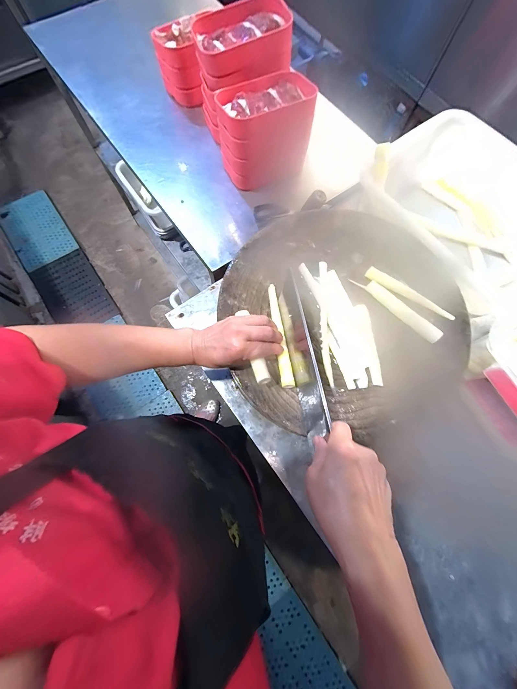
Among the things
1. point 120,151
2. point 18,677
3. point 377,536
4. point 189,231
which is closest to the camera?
point 18,677

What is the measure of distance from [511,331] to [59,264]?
187.1 centimetres

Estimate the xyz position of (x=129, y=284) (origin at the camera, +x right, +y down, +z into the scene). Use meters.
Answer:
(-0.709, -0.329, 1.421)

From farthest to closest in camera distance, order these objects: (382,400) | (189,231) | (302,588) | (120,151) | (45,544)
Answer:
(302,588)
(120,151)
(189,231)
(382,400)
(45,544)

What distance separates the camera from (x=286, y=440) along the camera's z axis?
0.476m

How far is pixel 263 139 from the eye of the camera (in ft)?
1.704

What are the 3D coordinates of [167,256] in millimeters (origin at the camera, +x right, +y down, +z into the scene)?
(-488, -470, 1385)

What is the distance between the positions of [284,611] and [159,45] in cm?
184.3

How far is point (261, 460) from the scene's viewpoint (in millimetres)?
1177

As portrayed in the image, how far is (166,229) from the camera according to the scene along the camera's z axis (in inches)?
36.38

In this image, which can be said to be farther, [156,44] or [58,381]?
[156,44]

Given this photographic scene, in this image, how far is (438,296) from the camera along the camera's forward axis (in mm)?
427

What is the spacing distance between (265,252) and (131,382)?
3.564ft

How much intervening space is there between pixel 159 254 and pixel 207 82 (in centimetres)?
100.0

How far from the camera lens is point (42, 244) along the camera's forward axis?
1.449 meters

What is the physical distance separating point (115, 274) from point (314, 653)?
190.1 cm

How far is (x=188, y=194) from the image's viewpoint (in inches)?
23.86

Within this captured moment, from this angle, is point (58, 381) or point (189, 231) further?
point (189, 231)

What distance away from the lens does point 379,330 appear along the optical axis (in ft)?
1.387

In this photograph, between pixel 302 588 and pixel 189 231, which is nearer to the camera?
pixel 189 231

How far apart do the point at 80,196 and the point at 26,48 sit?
0.924m

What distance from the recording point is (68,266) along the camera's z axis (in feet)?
4.690

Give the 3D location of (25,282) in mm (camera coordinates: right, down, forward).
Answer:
(-1238, -332, 1373)
